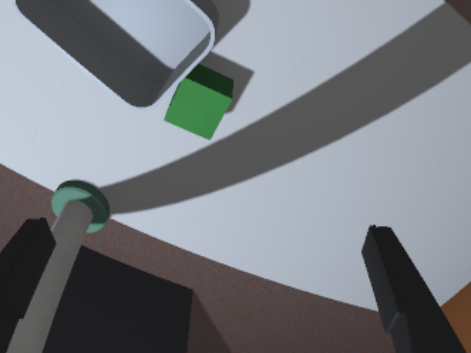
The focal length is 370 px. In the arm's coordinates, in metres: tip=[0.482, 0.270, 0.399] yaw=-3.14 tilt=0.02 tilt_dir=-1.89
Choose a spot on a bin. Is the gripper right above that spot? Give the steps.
Bin: at (115, 7)
Going straight down, the gripper lands at: (229, 10)
Error right in the picture ≈ -0.126 m
Error up in the picture ≈ 0.007 m
Picture right, in the arm's axes = (cos(yaw), sin(yaw)) = (cos(-3.14), sin(-3.14)) = (-1.000, -0.002)
Picture up, in the arm's axes = (-sin(yaw), cos(yaw)) = (0.002, -1.000)
Move = error right × picture right + error up × picture up = -0.126 × (-1.000, -0.002) + 0.007 × (0.002, -1.000) = (0.126, -0.007) m
Goal = tip + move = (0.482, 0.270) + (0.126, -0.007) = (0.608, 0.263) m
Distance to move = √(0.126² + (-0.007)²) = 0.126 m
Lined up (within 0.02 m)? 0.126 ≥ 0.02, so no
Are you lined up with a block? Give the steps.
Block: at (201, 101)
Going straight down, the gripper lands at: (229, 10)
Error right in the picture ≈ -0.027 m
Error up in the picture ≈ -0.085 m
Picture right, in the arm's axes = (cos(yaw), sin(yaw)) = (cos(-3.14), sin(-3.14)) = (-1.000, -0.002)
Picture up, in the arm's axes = (-sin(yaw), cos(yaw)) = (0.002, -1.000)
Move = error right × picture right + error up × picture up = -0.027 × (-1.000, -0.002) + (-0.085) × (0.002, -1.000) = (0.027, 0.085) m
Goal = tip + move = (0.482, 0.270) + (0.027, 0.085) = (0.509, 0.355) m
Distance to move = √(0.027² + 0.085²) = 0.089 m
Lined up (within 0.02 m)? 0.089 ≥ 0.02, so no
